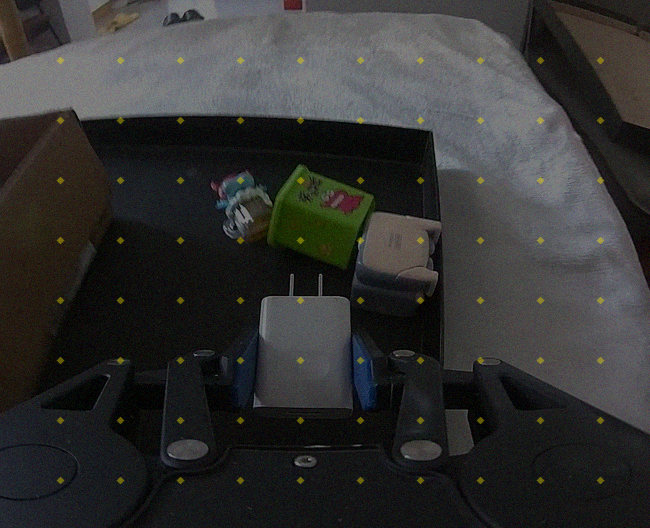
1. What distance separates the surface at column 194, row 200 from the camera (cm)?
28 centimetres
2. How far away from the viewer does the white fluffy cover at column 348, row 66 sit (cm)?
42 centimetres
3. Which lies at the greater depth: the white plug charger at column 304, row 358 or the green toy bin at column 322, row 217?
The green toy bin
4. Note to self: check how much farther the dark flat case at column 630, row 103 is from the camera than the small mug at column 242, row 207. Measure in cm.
13 centimetres
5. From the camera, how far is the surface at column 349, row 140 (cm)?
29 centimetres
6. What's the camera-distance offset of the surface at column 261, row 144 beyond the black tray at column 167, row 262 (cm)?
6 centimetres
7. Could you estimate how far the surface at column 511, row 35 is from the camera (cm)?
126 centimetres
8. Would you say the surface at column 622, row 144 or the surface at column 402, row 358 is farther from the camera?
The surface at column 622, row 144
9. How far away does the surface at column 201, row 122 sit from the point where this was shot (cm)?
29 centimetres
